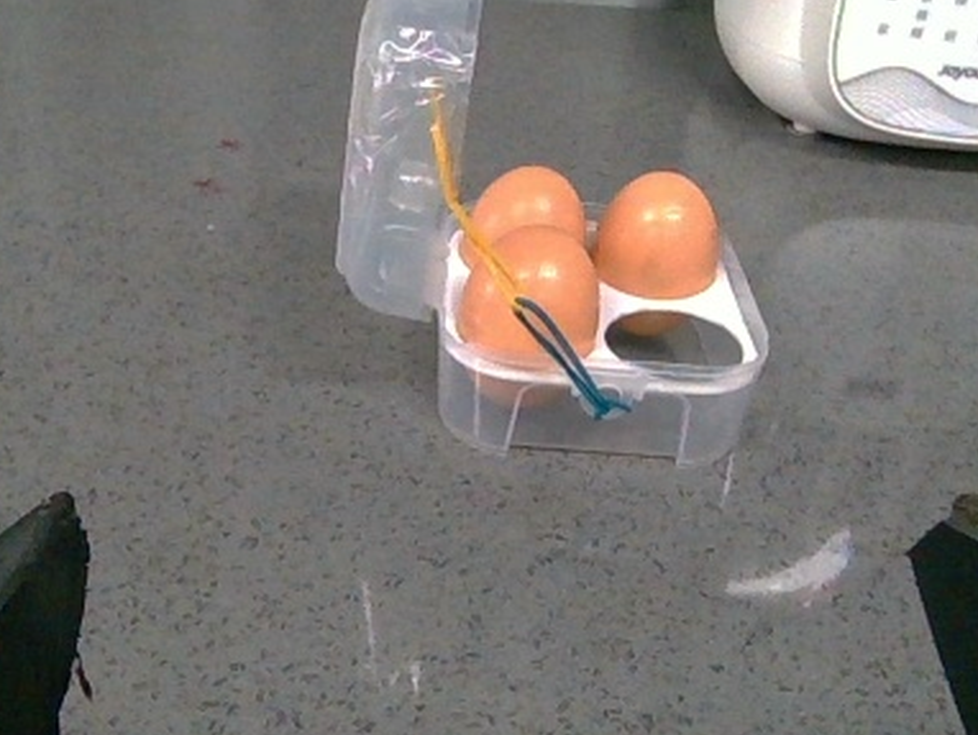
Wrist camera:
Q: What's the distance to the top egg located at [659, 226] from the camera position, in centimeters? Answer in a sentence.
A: In this image, the depth of the top egg located at [659, 226] is roughly 33.3 cm.
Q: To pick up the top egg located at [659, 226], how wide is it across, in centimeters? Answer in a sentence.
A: The top egg located at [659, 226] measures 3.9 cm across.
